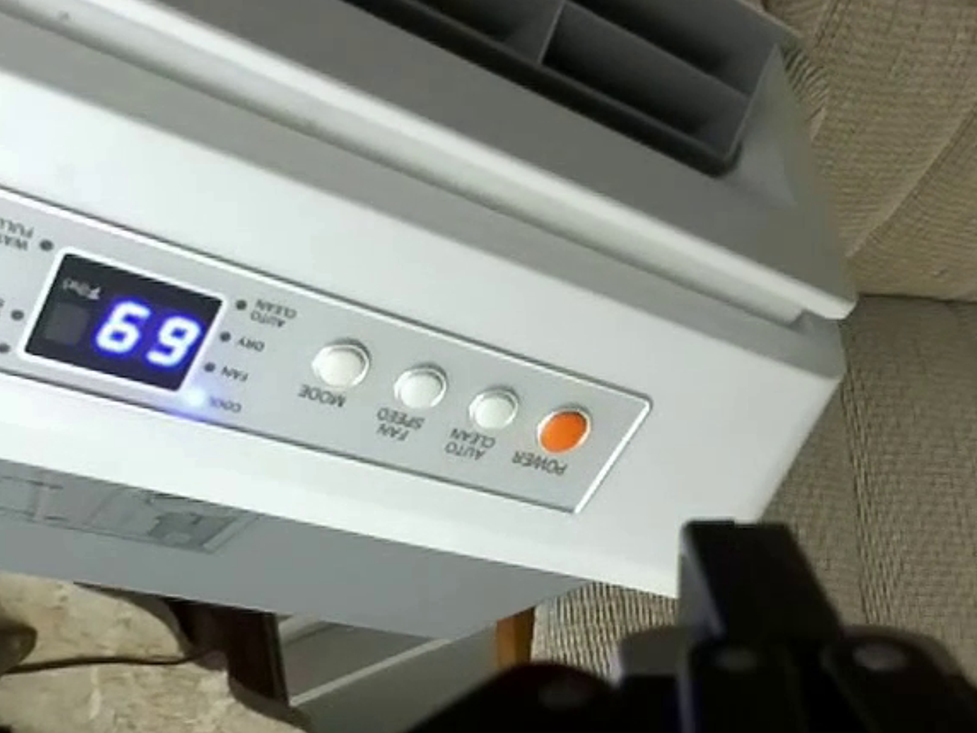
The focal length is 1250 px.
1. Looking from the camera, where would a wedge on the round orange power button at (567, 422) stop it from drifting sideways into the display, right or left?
left
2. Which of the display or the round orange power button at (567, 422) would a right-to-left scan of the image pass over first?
the round orange power button
